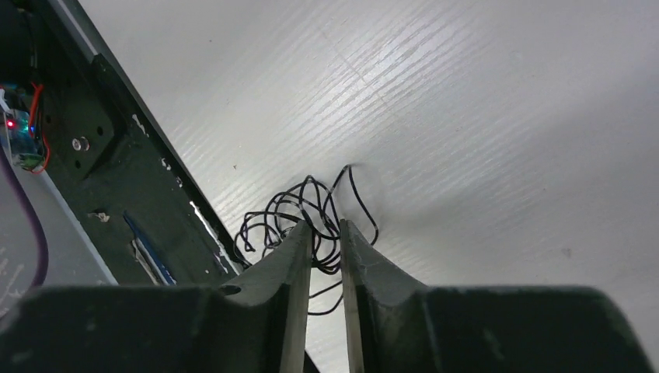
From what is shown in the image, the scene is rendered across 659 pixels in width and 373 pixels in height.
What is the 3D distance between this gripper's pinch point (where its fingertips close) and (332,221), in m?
0.026

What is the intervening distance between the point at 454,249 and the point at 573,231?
0.047 m

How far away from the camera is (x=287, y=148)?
0.582 ft

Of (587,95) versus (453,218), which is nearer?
(587,95)

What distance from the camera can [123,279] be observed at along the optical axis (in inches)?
10.23

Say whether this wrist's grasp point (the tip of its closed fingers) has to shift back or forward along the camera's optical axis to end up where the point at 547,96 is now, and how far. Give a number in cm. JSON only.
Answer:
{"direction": "back", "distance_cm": 2.4}

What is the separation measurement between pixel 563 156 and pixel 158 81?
215 mm

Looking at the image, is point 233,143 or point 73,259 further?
point 73,259

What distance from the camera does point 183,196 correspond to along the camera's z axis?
0.216 m

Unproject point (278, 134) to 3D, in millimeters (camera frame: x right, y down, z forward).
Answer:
(-26, -28, 178)

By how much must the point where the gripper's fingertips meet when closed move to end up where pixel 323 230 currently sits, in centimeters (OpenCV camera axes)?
(-0.1, 0.6, 3.0)

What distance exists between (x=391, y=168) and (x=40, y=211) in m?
0.311

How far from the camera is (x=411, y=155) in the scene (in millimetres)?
152

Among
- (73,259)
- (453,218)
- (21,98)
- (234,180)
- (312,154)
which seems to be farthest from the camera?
(73,259)

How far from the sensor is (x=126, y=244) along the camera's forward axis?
9.77 inches

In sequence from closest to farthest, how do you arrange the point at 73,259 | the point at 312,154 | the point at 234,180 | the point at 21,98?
1. the point at 312,154
2. the point at 234,180
3. the point at 21,98
4. the point at 73,259

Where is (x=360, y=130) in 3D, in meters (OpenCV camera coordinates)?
(0.016, -0.027, 0.159)

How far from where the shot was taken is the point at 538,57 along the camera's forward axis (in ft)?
0.408

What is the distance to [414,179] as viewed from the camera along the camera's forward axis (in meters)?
0.154

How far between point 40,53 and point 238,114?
15.7cm

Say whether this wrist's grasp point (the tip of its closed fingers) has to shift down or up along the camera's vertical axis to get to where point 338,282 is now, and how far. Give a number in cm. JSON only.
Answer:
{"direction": "down", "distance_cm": 3.5}

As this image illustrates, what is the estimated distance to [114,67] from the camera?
0.219 meters

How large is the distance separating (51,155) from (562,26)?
32.5 centimetres

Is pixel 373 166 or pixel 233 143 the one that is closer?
pixel 373 166

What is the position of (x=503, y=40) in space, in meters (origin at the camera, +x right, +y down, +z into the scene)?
(0.067, -0.056, 0.128)

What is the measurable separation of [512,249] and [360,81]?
0.099 metres

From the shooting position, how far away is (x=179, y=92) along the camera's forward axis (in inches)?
7.84
